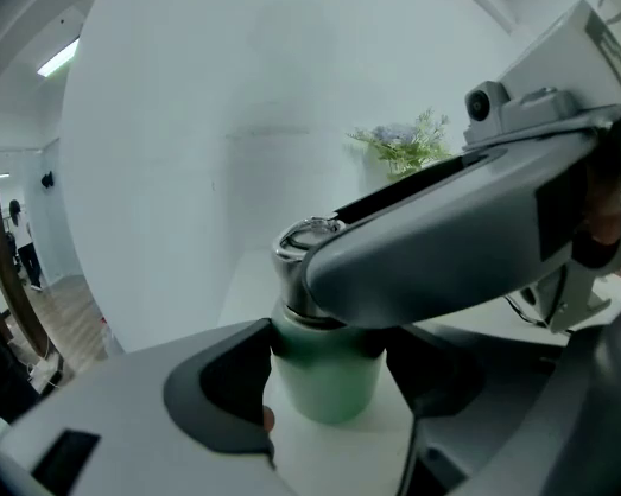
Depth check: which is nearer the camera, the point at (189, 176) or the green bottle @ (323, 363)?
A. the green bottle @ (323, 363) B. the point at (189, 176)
A
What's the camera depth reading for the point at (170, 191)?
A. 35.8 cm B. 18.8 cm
A
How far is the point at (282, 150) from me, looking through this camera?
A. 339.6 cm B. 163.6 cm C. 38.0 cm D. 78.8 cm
C
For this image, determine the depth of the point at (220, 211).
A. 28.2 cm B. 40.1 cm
B
